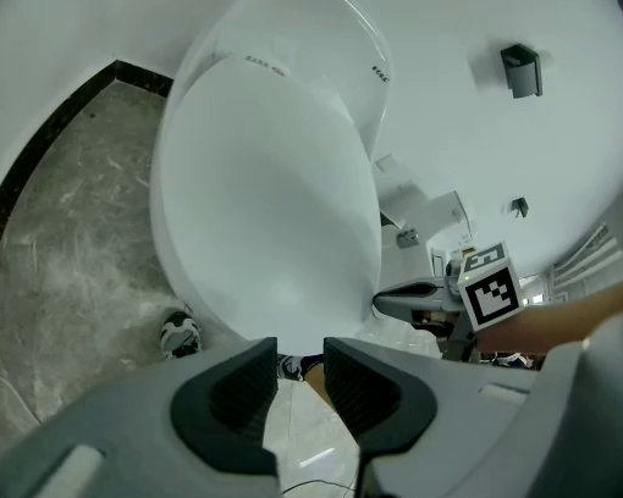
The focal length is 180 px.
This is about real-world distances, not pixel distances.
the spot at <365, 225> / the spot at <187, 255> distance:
28cm
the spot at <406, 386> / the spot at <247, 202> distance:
18cm
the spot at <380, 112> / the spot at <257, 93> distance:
33cm
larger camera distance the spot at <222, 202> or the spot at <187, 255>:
The spot at <222, 202>
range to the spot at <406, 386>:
5cm
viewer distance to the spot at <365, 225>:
32cm
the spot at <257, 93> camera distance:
20cm
